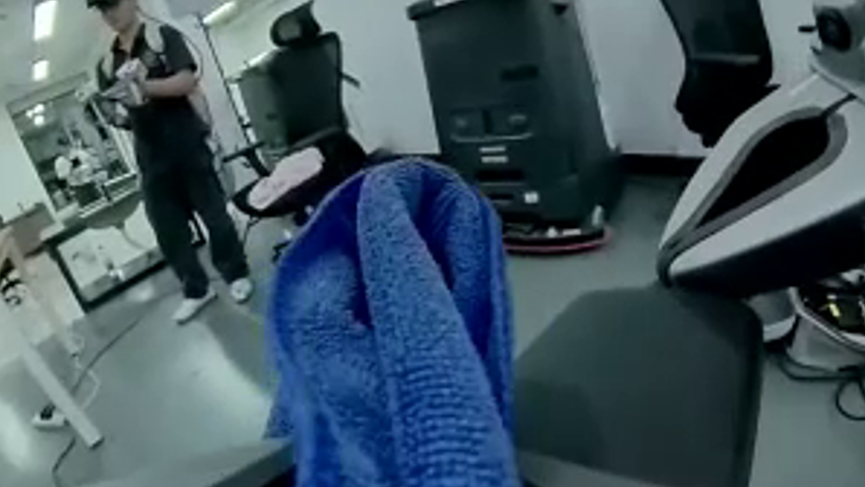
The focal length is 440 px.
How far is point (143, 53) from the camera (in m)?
1.683
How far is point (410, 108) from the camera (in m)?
2.762
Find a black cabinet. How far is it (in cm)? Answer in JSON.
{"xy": [506, 100], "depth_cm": 146.5}
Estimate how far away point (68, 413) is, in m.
1.282
